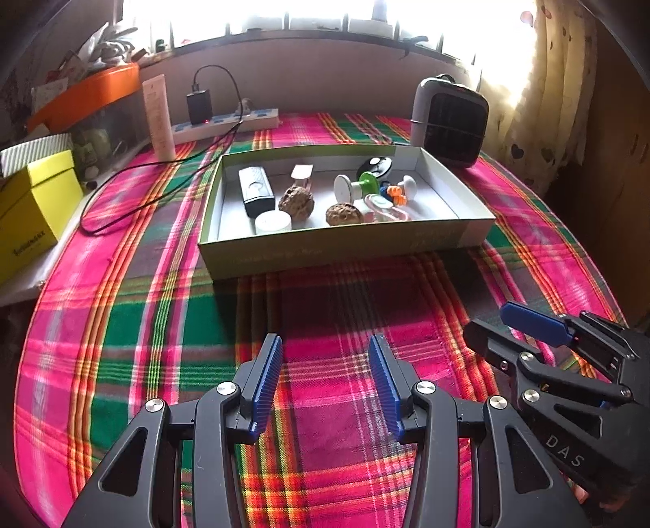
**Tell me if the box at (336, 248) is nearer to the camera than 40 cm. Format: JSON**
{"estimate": true}

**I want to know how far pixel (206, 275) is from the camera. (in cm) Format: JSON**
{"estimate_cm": 17.0}

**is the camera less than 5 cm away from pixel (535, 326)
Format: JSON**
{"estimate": false}

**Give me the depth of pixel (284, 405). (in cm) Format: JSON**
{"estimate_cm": 11.9}

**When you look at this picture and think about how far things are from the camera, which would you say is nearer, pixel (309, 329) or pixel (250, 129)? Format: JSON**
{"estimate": "pixel (309, 329)"}

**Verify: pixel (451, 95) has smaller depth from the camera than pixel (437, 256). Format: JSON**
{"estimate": false}

